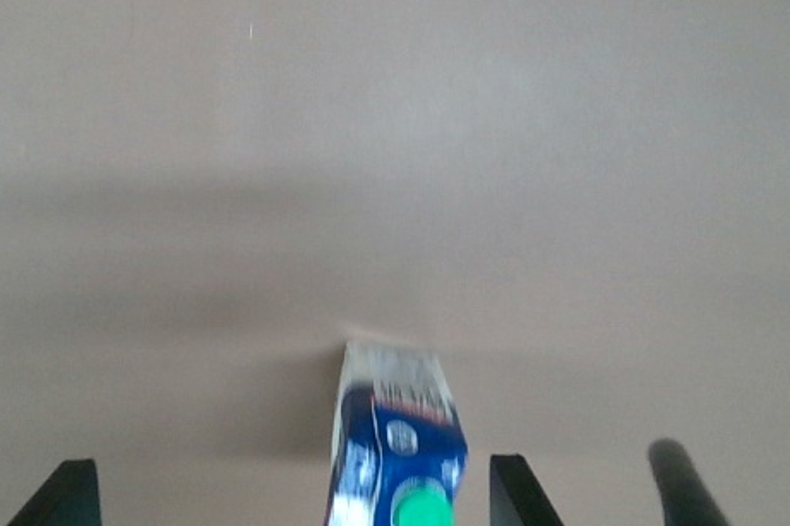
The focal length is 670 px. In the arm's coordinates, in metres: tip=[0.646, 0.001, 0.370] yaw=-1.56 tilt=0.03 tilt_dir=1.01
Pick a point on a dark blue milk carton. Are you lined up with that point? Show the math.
Dark blue milk carton: pixel (400, 446)
Where the gripper would land: (330, 252)
Error right in the picture ≈ 0.041 m
Error up in the picture ≈ -0.079 m
Picture right, in the arm's axes = (cos(yaw), sin(yaw)) = (cos(-1.56), sin(-1.56)) = (0.011, -1.000)
Picture up, in the arm's axes = (-sin(yaw), cos(yaw)) = (1.000, 0.011)
Move = error right × picture right + error up × picture up = 0.041 × (0.011, -1.000) + (-0.079) × (1.000, 0.011) = (-0.079, -0.042) m
Target = tip + move = (0.646, 0.001) + (-0.079, -0.042) = (0.567, -0.041) m
Length of the move = √((-0.079)² + (-0.042)²) = 0.089 m
Lined up (within 0.02 m)? 0.089 ≥ 0.02, so no
